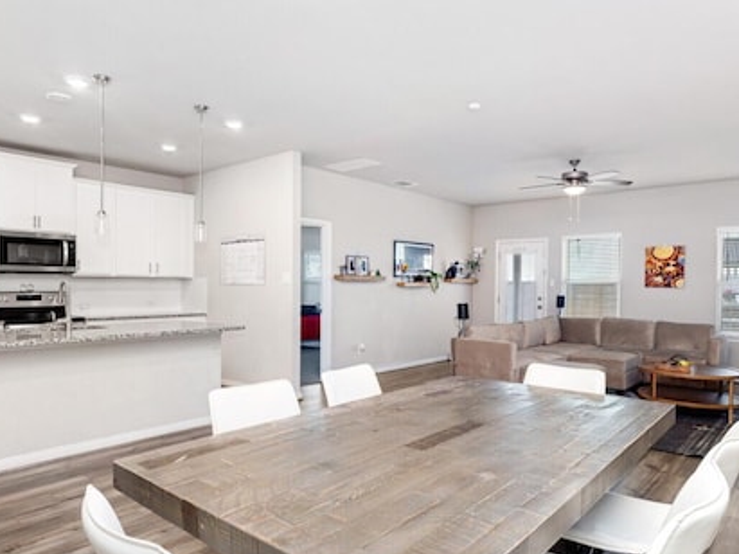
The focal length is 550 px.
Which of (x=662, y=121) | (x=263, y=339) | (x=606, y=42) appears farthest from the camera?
(x=263, y=339)

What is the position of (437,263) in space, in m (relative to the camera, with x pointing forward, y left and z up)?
(8.73, -1.07, 0.20)

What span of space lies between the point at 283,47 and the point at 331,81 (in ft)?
2.02

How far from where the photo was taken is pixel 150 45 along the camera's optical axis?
323 cm

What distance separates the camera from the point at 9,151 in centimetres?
538

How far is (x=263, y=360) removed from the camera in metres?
5.91

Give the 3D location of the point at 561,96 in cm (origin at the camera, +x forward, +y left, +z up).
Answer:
(412, -141, 132)

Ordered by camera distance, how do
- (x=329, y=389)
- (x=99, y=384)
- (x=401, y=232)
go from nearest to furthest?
(x=329, y=389) → (x=99, y=384) → (x=401, y=232)

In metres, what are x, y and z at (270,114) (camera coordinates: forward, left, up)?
(4.50, 0.82, 1.33)

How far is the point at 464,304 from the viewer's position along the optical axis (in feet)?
29.4

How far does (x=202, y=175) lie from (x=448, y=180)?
3.17 meters

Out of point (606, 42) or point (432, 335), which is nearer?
point (606, 42)

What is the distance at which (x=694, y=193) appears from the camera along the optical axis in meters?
7.44

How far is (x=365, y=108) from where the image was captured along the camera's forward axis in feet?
14.4

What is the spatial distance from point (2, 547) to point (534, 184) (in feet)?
22.8

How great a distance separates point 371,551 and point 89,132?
513 centimetres

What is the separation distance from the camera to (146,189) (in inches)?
245

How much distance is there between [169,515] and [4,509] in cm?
228

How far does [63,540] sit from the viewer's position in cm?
254

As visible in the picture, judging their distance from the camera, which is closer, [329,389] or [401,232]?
[329,389]

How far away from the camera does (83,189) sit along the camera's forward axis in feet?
19.0

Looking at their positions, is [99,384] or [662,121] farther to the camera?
[662,121]

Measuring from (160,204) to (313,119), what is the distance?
2.71 m
